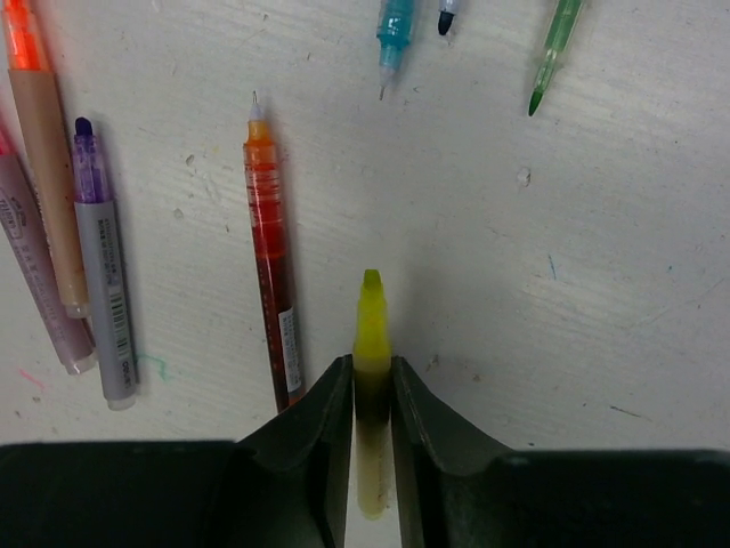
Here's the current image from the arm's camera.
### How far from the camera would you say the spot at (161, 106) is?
approximately 13.4cm

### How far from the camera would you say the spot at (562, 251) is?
approximately 12.8cm

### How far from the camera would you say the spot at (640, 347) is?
approximately 13.4cm

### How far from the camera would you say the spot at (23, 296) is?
approximately 17.1cm

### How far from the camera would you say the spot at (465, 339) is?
approximately 14.3cm

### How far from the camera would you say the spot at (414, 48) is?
approximately 11.6cm

